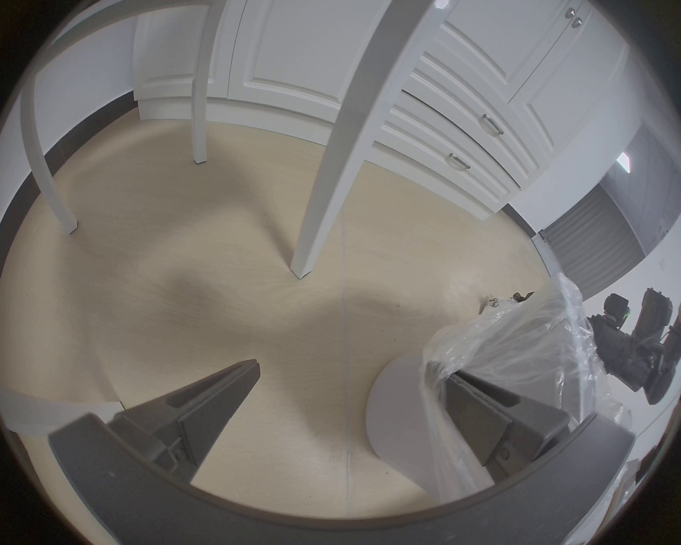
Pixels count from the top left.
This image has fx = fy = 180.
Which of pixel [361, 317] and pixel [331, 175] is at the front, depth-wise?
Pixel [331, 175].

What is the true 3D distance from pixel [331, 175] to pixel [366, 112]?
About 5.7 cm.

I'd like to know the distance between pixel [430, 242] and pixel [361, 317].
About 32.5 cm.

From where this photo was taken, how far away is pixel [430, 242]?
About 47.4 cm.

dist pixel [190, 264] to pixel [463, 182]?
About 88.9 cm.

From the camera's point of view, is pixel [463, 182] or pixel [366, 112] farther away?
Pixel [463, 182].

